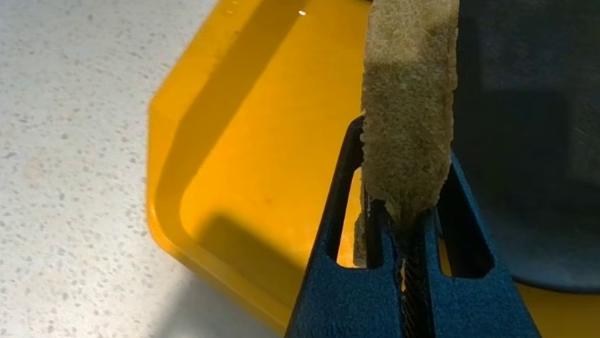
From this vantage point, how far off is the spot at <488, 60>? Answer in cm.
Roughly 25.6 centimetres from the viewpoint.

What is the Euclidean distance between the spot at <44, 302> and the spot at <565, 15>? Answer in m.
Close to 0.356 metres.

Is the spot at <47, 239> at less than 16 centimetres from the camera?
No.

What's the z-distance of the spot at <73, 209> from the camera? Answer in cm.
Roughly 32.0 centimetres from the viewpoint.

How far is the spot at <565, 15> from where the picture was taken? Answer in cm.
It's roughly 24.7 centimetres from the lens.

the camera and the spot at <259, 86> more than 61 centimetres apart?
No.

